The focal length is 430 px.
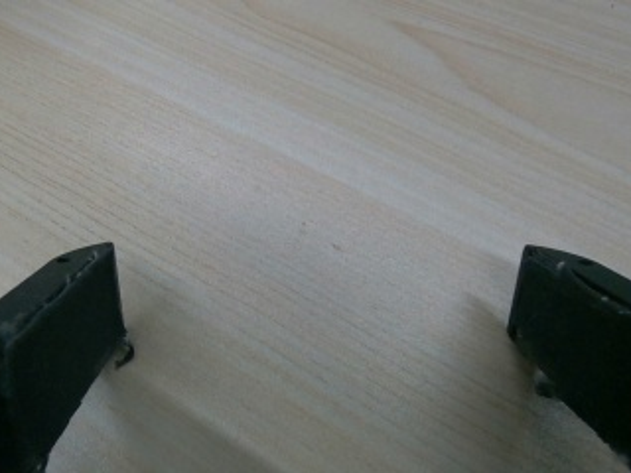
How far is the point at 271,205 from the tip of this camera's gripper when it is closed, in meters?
0.018

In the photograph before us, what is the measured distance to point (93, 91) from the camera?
0.128m

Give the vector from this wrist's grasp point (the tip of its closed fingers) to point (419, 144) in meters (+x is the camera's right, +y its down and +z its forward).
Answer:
(0.031, -0.033, 0.014)

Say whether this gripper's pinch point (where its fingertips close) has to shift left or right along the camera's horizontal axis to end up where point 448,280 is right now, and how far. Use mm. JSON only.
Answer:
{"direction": "right", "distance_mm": 34}

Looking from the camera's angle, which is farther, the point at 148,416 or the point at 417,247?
the point at 417,247

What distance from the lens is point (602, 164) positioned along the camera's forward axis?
0.128 meters

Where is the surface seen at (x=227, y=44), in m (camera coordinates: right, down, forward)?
(-0.030, -0.065, 0.141)

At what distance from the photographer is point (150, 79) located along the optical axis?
0.431ft

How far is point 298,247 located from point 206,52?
7.7 centimetres

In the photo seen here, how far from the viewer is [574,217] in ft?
0.391

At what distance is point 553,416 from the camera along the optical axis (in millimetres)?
95

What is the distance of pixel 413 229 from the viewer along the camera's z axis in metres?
0.114

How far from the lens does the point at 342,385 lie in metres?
0.094

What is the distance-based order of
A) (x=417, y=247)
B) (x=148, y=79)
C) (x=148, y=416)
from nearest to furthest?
(x=148, y=416), (x=417, y=247), (x=148, y=79)

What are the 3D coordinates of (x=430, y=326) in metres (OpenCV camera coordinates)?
(0.026, 0.021, 0.102)

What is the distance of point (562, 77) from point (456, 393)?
109 mm

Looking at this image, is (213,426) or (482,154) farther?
(482,154)

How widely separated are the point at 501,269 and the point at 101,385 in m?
0.098

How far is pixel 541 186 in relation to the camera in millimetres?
123

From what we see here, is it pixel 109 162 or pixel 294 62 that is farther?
pixel 294 62

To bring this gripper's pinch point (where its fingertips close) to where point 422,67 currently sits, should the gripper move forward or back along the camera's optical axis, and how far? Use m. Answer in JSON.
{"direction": "forward", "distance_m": 0.029}

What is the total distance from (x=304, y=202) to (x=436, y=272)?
0.038m

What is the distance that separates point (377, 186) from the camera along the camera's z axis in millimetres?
119

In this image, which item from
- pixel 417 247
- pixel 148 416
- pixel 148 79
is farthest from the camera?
pixel 148 79

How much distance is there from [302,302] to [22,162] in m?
0.088

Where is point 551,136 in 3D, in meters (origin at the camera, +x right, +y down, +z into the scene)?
(0.069, -0.029, 0.132)
